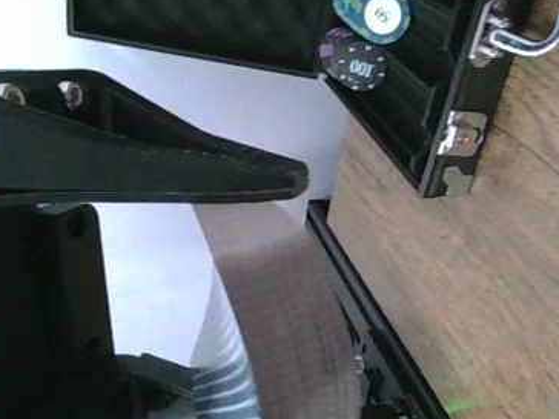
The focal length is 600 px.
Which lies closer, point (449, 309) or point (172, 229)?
point (449, 309)

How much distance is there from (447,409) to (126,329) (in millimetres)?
426

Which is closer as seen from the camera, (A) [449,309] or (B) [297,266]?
(B) [297,266]

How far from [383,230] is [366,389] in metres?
0.131

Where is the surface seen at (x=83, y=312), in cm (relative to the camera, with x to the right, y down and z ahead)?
(-5.7, 3.1, 18.1)

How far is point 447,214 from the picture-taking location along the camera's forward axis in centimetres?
39.0

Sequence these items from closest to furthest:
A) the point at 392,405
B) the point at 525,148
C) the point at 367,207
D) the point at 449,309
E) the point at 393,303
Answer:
1. the point at 525,148
2. the point at 449,309
3. the point at 392,405
4. the point at 393,303
5. the point at 367,207

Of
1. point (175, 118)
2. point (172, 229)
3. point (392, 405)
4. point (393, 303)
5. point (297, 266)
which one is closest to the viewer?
point (297, 266)

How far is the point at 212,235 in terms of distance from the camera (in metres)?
0.102

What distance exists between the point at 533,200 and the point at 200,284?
0.452 metres

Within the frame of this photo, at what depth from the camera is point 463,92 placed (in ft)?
1.073

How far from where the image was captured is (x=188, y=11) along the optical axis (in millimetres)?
513

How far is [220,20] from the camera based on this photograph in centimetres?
51.6

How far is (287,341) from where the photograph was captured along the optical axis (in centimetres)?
9.4

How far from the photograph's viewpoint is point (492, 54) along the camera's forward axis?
0.309m

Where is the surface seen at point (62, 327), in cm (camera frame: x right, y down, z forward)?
(-6.1, 3.4, 17.6)

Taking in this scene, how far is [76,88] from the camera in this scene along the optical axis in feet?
0.507

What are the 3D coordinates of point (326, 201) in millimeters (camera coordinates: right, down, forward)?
(52, -8, 655)

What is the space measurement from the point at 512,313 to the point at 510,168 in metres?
0.082

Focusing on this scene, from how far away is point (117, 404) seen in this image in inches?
6.92

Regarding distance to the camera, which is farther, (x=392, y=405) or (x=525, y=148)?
(x=392, y=405)

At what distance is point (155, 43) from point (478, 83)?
0.965 ft

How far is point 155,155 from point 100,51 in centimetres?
46.2
